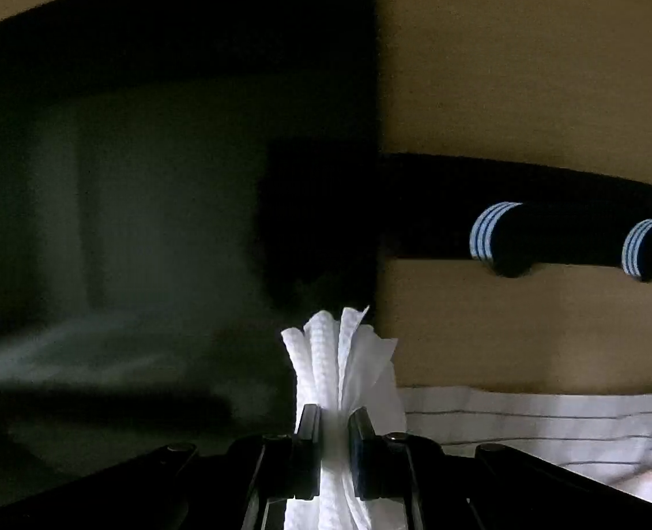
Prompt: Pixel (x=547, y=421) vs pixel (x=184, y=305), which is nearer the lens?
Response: Pixel (x=184, y=305)

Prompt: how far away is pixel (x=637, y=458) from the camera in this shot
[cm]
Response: About 40.6cm

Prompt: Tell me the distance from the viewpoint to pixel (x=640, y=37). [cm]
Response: About 28.8cm

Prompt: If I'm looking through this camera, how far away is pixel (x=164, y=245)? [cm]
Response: About 32.6cm

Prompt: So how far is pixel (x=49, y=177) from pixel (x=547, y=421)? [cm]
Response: About 53.7cm

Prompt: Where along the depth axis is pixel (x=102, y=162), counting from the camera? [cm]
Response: About 30.7cm

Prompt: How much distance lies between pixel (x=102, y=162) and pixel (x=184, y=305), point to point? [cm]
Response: About 13.6cm

